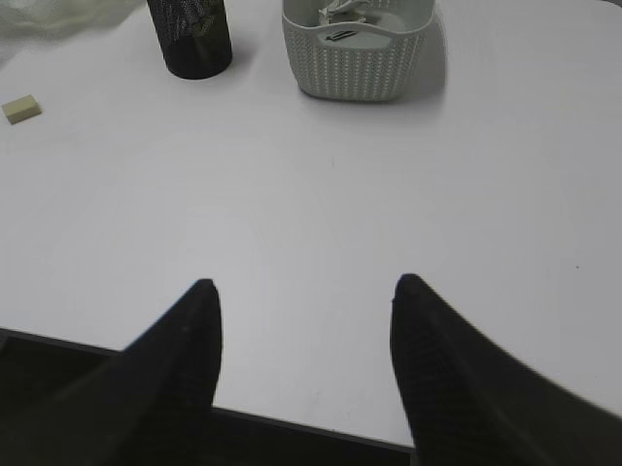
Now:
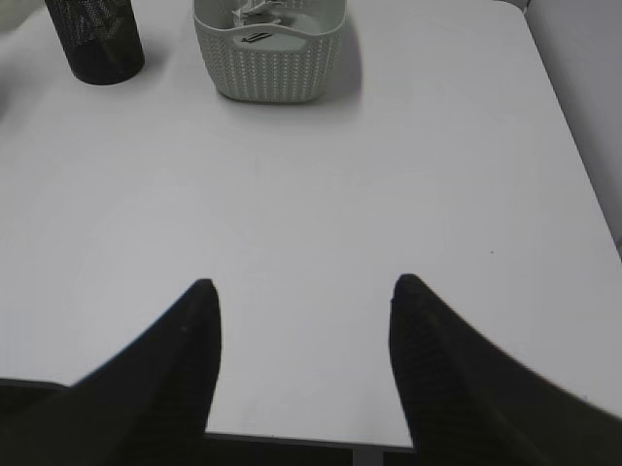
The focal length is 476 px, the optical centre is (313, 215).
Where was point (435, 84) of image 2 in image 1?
[525, 86]
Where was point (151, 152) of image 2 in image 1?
[233, 145]
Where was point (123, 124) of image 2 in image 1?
[210, 117]
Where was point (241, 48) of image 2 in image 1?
[325, 45]
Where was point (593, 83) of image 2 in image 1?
out of view
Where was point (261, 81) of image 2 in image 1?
[343, 78]
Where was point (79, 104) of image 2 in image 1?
[171, 97]
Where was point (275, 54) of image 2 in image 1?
[359, 53]
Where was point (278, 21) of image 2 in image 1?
[363, 20]
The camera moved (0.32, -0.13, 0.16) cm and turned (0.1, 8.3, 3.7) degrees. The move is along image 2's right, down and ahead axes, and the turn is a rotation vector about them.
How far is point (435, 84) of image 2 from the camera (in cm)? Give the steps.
In image 1: (525, 86)
Lens distortion: small
With the camera's turn undone = (525, 86) rotated by (-0.1, -8.3, -3.7) degrees = (439, 83)
Disparity in x = 439 - 435 = 4 px, too small to triangulate
Estimated depth ~ 53.8 cm
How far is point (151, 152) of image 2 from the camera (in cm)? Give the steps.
In image 1: (233, 145)
Lens distortion: small
With the camera's turn undone = (233, 145) rotated by (-0.1, -8.3, -3.7) degrees = (155, 151)
Disparity in x = 155 - 151 = 4 px, too small to triangulate
Estimated depth ~ 44.8 cm
